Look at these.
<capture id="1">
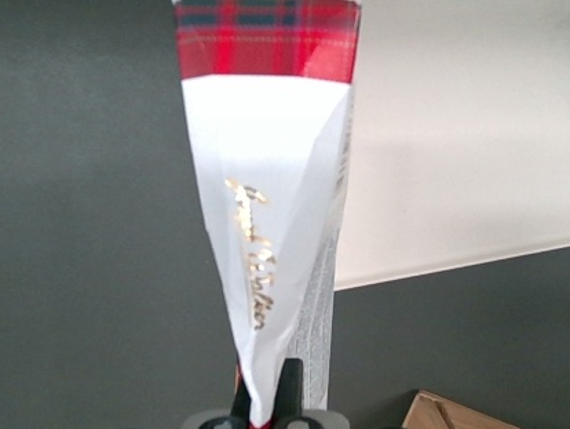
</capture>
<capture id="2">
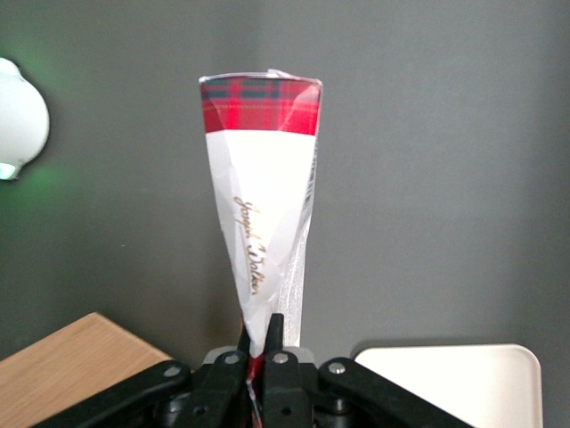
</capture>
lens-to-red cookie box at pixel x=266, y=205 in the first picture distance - 119 millimeters
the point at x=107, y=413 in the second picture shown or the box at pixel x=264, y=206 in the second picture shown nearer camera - the point at x=107, y=413 in the second picture shown
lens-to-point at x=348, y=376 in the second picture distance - 104 millimeters
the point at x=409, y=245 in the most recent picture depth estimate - 510 millimeters
